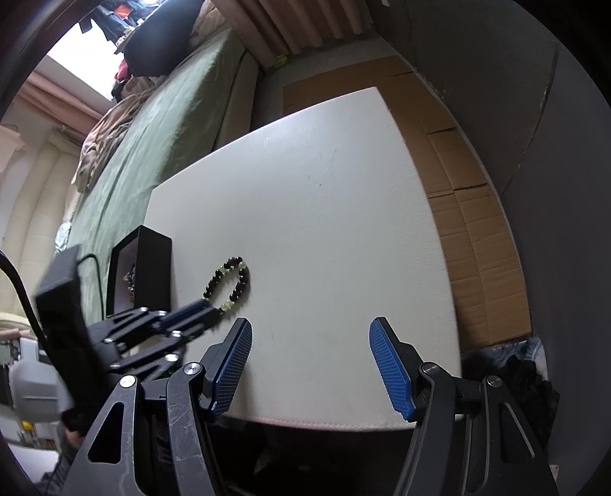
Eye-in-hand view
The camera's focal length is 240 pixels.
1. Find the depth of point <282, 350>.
0.193 metres
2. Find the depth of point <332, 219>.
0.208 metres
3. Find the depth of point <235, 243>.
0.249 metres
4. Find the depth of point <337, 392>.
0.163 metres
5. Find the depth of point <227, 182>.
0.285 metres
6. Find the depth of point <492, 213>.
0.517 metres
